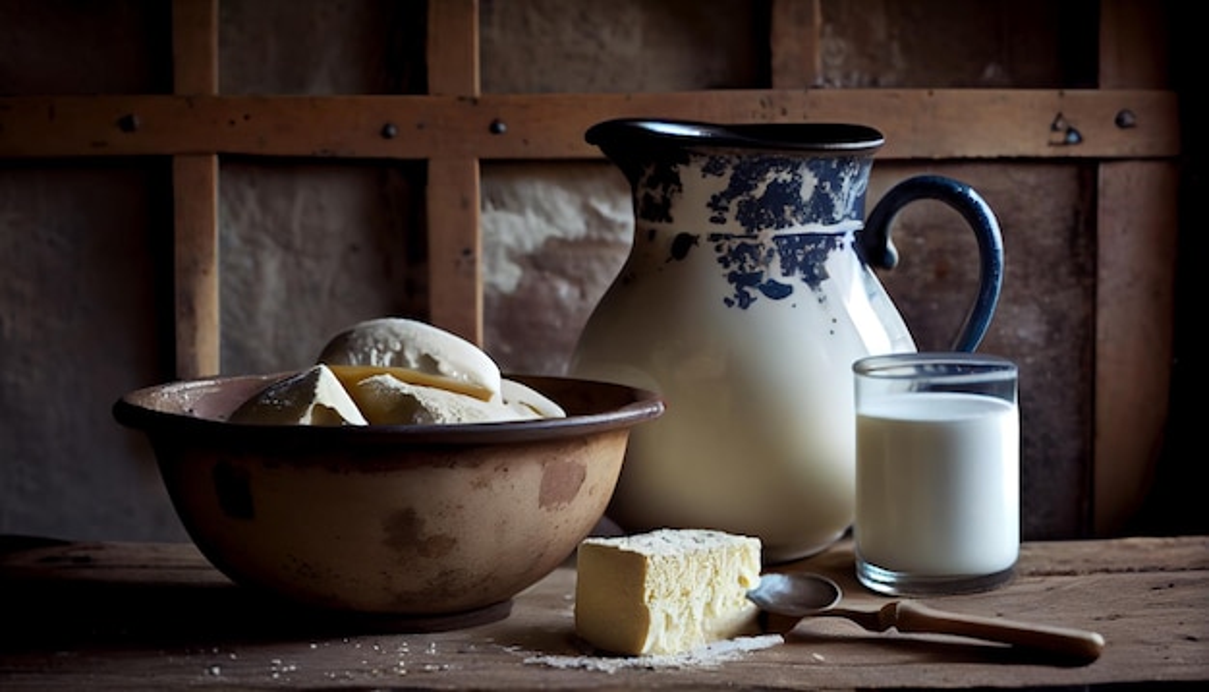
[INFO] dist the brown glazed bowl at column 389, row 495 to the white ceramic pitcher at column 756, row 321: 0.24 metres
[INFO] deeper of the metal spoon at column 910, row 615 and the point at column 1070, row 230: The point at column 1070, row 230
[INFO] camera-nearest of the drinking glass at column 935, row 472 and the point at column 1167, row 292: The drinking glass at column 935, row 472
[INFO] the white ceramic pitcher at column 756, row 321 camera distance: 1.03 metres
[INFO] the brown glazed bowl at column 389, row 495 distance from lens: 0.90 metres
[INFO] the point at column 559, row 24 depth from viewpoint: 1.41 metres
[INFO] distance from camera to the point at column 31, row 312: 1.41 metres
